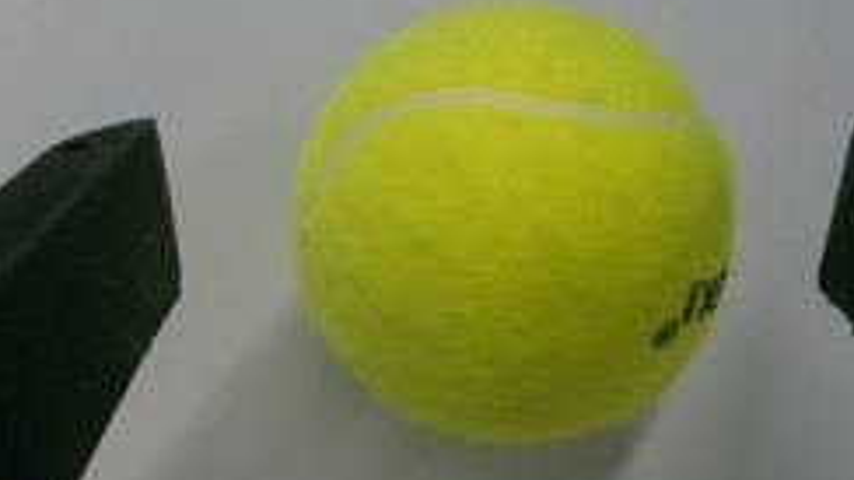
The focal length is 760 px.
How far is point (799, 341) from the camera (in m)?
0.15
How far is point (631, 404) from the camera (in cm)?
10.2
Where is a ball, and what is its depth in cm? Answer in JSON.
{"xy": [516, 218], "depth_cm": 8.7}
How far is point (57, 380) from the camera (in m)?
0.07
